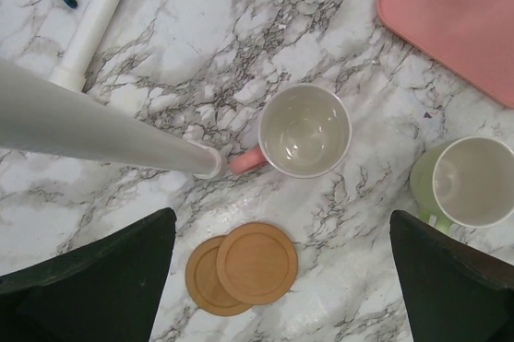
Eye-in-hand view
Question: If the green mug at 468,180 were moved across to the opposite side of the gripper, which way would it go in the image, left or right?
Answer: left

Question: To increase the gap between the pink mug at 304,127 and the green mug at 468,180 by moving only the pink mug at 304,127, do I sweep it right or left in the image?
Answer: left

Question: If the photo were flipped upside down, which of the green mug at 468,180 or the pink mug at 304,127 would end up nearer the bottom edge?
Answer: the pink mug

